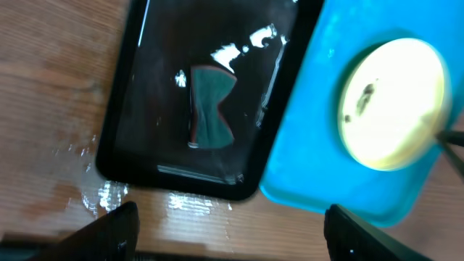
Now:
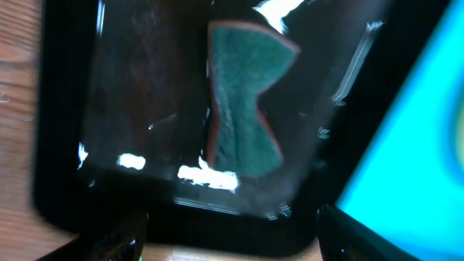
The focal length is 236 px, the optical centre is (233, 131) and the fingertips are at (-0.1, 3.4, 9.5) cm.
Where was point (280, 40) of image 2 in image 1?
[227, 74]
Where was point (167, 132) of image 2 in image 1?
[167, 127]
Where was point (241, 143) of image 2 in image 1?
[210, 129]
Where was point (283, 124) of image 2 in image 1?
[234, 119]
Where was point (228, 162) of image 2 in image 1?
[203, 139]
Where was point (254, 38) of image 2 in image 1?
[214, 73]
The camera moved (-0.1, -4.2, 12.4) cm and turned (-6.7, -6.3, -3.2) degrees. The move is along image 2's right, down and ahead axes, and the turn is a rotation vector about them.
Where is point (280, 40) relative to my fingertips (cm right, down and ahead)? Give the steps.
Match in image 1: (227, 74)
Lens distortion: small
Corrected for the turn = (227, 74) rotated by (6.7, 6.3, 3.2) degrees = (257, 44)
Parallax in x = 257 − 280 = -23 px
Pixels from centre = 257 − 233 = 24 px
Depth = (focal length × move right − pixels from centre × move ahead) ÷ parallax = (236 × (-0.1) − 24 × 12.4) ÷ (-23) = (-23.6 − 297.6) ÷ (-23) = -321.2 ÷ (-23) = 14.0 cm
Right of the camera = (x − centre x) × depth ÷ focal length = (280 − 233) × 14.0 ÷ 236 = 2.8 cm
Down from the camera = (y − centre y) × depth ÷ focal length = (40 − 131) × 14.0 ÷ 236 = -5.4 cm
From the fingertips = (right, down, depth) − fingertips = (2.8, -5.4, 14.0) − (-0.1, 3.4, 9.5) = (2.9, -8.8, 4.5) cm
Is that point where the fingertips would close? no
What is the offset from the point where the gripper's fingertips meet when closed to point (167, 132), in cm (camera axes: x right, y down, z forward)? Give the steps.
Match in image 1: (167, 127)
Lens distortion: small
Corrected for the turn = (167, 127) rotated by (6.7, 6.3, 3.2) degrees = (195, 97)
Parallax in y = 97 − 132 = -35 px
Pixels from centre = 97 − 131 = -34 px
Depth = (focal length × move down − pixels from centre × move ahead) ÷ parallax = (236 × (-4.2) − (-34) × 12.4) ÷ (-35) = (-991.2 − (-421.6)) ÷ (-35) = -569.6 ÷ (-35) = 16.3 cm
Right of the camera = (x − centre x) × depth ÷ focal length = (167 − 233) × 16.3 ÷ 236 = -4.6 cm
Down from the camera = (y − centre y) × depth ÷ focal length = (132 − 131) × 16.3 ÷ 236 = 0.1 cm
From the fingertips = (right, down, depth) − fingertips = (-4.6, 0.1, 16.3) − (-0.1, 3.4, 9.5) = (-4.5, -3.3, 6.8) cm
Is that point where the fingertips would close? no
